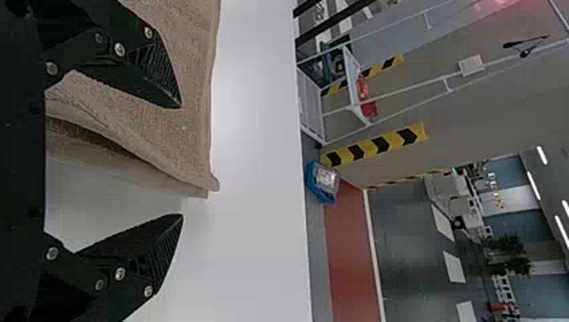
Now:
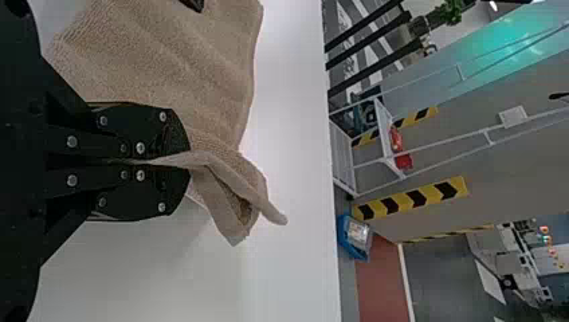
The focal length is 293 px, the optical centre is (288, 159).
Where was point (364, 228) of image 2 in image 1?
[332, 174]
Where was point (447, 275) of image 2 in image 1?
[406, 217]
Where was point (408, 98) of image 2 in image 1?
[376, 47]
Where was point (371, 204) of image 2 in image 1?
[338, 151]
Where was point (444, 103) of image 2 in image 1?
[410, 52]
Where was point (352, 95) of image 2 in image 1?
[321, 44]
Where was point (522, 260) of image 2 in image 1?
[471, 203]
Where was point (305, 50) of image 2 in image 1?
out of view
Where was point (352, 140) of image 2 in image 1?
[321, 90]
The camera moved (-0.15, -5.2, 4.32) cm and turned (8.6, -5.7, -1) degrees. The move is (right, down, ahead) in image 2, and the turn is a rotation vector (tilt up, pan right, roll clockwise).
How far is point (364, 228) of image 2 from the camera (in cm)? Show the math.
Same point in image 1: (332, 174)
Lens distortion: small
With the camera's turn undone = (332, 174) rotated by (-8.6, 5.7, 1) degrees = (363, 221)
Disparity in y = 221 − 228 = -7 px, too small to triangulate
Depth by eye ≈ 199.5 cm
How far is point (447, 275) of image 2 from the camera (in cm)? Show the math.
Same point in image 1: (406, 217)
Lens distortion: small
With the camera's turn undone = (406, 217) rotated by (-8.6, 5.7, 1) degrees = (446, 271)
Disparity in y = 271 − 275 = -4 px, too small to triangulate
Depth by eye ≈ 377.3 cm
